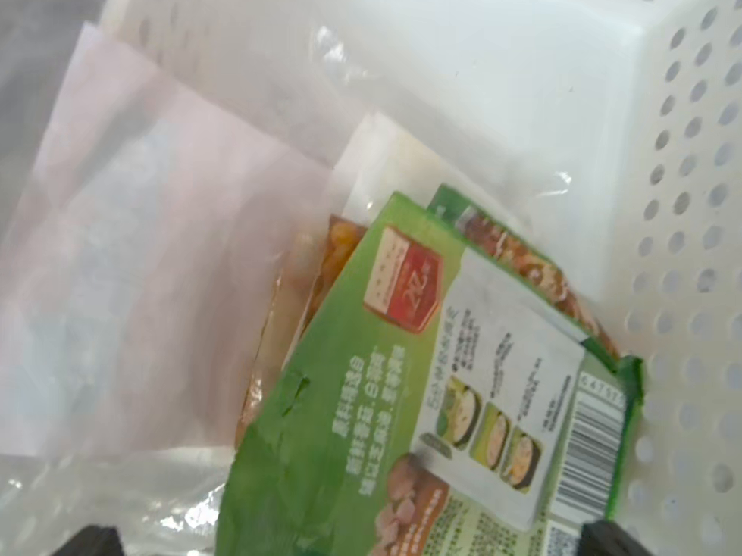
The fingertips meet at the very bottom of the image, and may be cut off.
Compared with the fingertips, the bright-green printed packet at 421,476 sits off to the side by 1.9cm right.
Compared with the jaws, the white perforated plastic basket at 737,123 is off to the right.
To line up on the white perforated plastic basket at 737,123, the camera view shows the gripper should go up.
From the viewpoint of this photo, the white perforated plastic basket at 737,123 is 18.4cm away.
